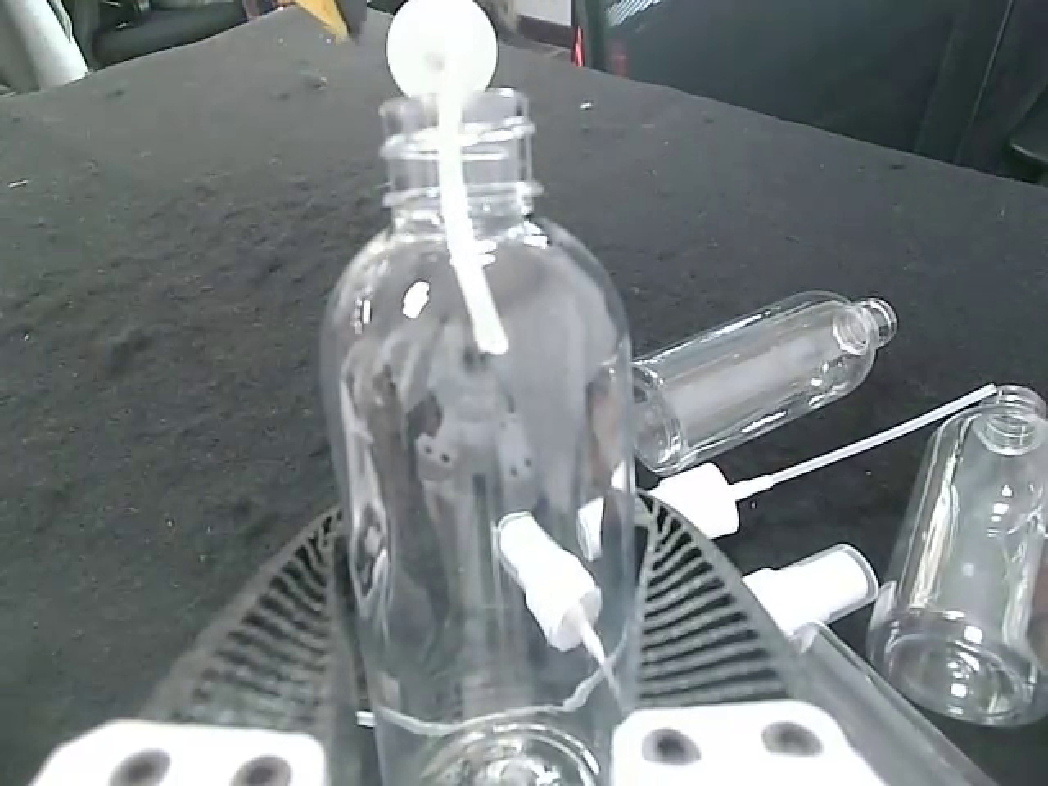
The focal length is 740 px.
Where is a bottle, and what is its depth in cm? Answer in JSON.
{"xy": [737, 380], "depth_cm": 24.9}
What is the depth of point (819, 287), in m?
0.33
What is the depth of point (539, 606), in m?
0.13
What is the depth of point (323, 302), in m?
0.34
